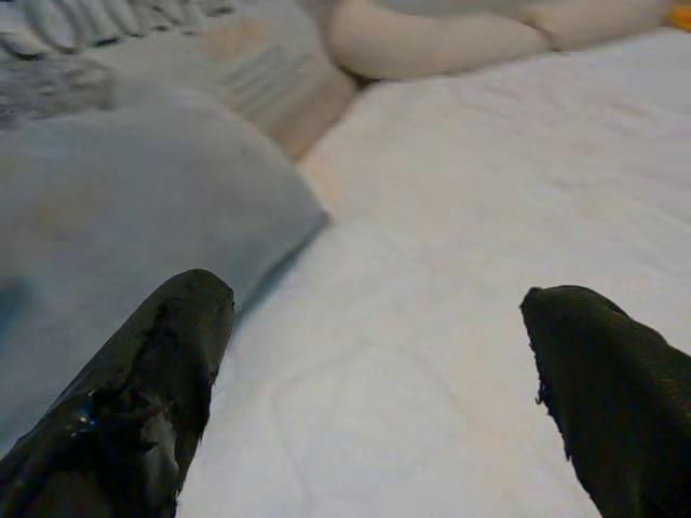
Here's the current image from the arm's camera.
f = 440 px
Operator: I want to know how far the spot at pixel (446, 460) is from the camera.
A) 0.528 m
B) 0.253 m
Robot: B)
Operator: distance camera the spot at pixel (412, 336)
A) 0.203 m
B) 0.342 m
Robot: B)
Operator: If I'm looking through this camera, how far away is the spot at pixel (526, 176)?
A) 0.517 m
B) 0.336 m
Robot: A)
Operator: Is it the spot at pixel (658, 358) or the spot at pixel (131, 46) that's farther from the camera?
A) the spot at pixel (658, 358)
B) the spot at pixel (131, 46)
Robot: B)
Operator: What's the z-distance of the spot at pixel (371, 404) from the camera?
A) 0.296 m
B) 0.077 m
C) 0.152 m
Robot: A)
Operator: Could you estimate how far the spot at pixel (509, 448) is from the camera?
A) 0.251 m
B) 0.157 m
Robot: A)
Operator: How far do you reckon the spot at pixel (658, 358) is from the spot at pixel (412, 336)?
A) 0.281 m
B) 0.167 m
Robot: A)
